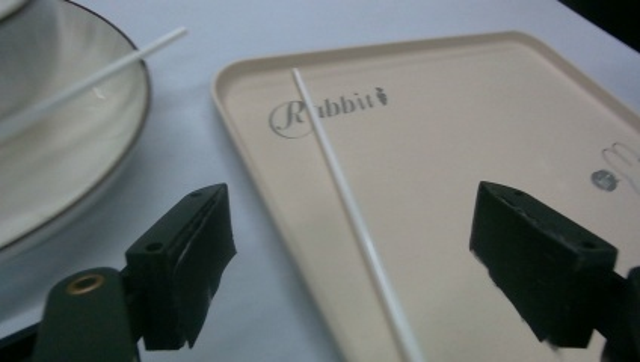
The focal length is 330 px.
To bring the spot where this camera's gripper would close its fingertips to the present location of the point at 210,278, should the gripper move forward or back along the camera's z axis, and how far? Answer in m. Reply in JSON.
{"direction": "back", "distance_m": 0.030}

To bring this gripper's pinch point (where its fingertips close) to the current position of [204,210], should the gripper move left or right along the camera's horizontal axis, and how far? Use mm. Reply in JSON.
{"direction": "left", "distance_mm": 39}

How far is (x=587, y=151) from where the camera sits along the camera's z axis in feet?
0.912

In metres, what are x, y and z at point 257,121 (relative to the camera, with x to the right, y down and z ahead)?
(-0.039, -0.037, 0.206)

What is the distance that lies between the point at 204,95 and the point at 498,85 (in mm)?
264

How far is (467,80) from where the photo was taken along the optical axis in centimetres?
29.5

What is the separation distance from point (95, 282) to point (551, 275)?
92 millimetres

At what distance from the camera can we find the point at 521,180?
9.25 inches

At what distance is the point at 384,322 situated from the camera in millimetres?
152

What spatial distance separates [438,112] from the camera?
0.845 ft

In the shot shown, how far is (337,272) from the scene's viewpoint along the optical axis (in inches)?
6.32

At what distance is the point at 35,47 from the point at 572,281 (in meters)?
0.183

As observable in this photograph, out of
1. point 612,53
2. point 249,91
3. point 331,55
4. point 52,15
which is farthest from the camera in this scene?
point 612,53

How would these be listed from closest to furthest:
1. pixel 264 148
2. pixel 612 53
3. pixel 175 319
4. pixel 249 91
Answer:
pixel 175 319
pixel 264 148
pixel 249 91
pixel 612 53

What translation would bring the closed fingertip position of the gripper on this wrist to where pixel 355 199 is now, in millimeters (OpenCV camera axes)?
(11, 5, 76)

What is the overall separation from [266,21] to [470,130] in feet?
0.622

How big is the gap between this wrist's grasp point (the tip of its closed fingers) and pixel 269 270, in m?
0.066

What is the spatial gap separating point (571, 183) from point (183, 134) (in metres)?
0.279

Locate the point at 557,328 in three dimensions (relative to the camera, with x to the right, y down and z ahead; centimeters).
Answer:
(5.0, 3.1, 6.8)

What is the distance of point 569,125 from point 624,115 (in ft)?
0.254

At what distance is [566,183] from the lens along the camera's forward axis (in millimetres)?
246

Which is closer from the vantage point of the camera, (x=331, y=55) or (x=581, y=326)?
(x=581, y=326)

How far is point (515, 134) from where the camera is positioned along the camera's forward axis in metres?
0.265

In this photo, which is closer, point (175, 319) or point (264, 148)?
point (175, 319)

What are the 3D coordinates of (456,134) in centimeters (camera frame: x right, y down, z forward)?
(10.4, -3.4, 24.7)

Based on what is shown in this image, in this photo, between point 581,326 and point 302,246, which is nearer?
point 581,326

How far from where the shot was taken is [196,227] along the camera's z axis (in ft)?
0.249
